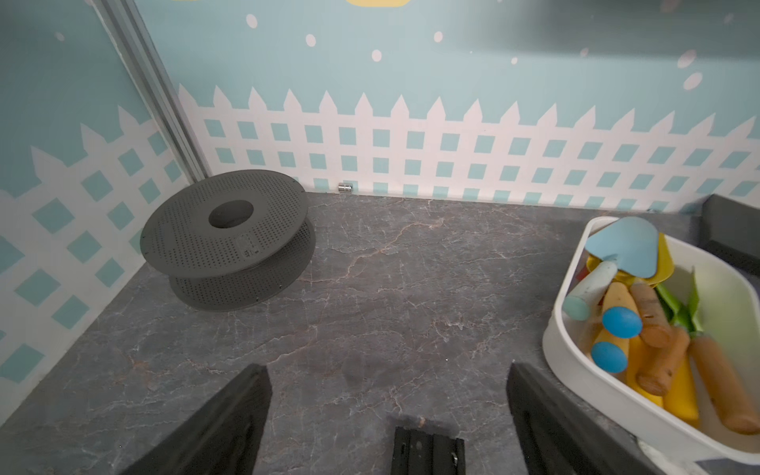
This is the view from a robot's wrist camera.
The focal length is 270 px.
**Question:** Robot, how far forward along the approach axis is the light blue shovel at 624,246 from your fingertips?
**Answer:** About 23.0cm.

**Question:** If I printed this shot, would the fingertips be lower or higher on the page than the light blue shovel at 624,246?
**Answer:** Lower.

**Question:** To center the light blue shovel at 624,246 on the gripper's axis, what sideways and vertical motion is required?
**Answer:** 30.7cm right, 8.2cm down.

